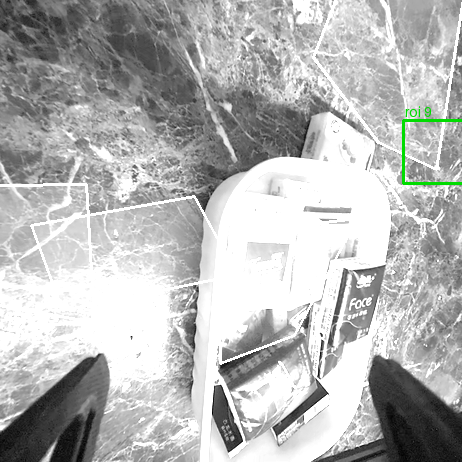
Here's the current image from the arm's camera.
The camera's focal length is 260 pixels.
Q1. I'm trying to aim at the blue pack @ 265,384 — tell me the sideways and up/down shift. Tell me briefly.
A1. Jog 0.016 m right and 0.101 m down.

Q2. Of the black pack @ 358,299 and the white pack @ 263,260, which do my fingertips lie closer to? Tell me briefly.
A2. the white pack

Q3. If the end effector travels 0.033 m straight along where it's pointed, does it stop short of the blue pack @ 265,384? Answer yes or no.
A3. Yes.

